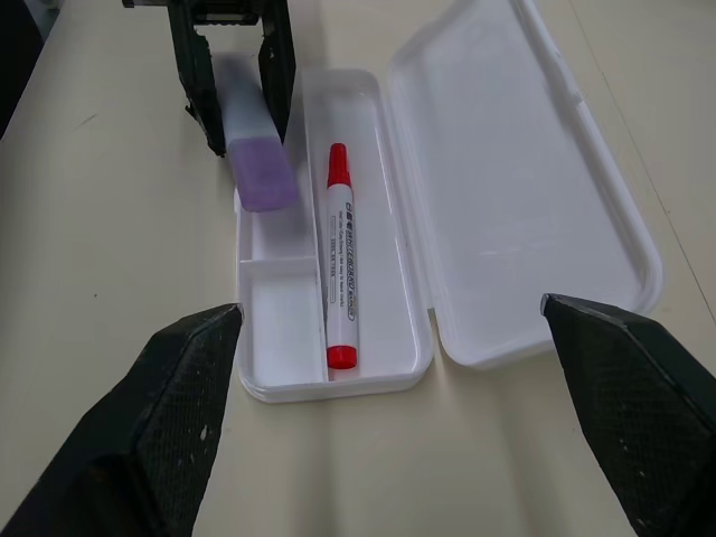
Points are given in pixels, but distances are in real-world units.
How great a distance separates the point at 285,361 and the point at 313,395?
0.021 metres

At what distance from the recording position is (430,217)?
24.4cm

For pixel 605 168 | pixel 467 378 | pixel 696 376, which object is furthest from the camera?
pixel 467 378

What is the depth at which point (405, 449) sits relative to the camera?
0.198 metres

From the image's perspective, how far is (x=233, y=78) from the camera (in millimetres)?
227

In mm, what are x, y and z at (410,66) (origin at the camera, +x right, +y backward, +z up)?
(37, -269, 125)

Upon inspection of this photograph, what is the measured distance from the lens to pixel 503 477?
0.197 meters

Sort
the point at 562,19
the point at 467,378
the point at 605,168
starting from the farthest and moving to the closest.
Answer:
the point at 562,19 > the point at 467,378 > the point at 605,168

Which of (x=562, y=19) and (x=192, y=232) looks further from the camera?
(x=562, y=19)

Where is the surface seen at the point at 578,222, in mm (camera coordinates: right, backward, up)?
(91, -172, 19)

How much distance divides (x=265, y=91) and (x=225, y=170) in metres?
0.054

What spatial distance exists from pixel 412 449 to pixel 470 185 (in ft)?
0.431

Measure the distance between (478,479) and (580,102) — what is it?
6.57 inches

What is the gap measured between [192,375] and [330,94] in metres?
0.256

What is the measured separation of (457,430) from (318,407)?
6.6 cm

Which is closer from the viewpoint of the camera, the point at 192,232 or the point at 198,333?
the point at 198,333

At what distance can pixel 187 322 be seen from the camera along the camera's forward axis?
82 millimetres

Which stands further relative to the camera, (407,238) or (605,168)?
(407,238)

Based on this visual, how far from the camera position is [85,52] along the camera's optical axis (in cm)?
29.1

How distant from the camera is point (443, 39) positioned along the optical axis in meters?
0.249

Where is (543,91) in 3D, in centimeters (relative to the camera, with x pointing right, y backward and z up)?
(8.5, -19.2, 7.9)

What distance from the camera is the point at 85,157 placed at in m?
0.253

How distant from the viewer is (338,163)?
0.827 feet
